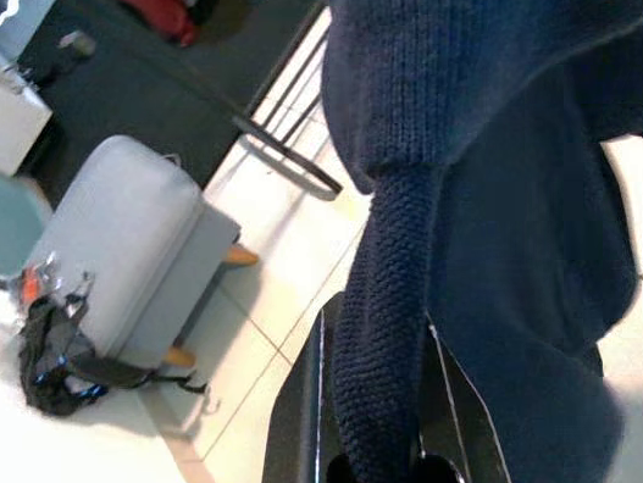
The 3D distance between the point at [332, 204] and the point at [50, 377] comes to 73.8 cm.
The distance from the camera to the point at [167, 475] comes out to 111.0 cm.
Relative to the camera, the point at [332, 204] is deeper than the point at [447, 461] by 118.3 cm.
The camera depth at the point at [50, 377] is 107.7 cm.
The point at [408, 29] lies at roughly 7.4 cm from the camera.
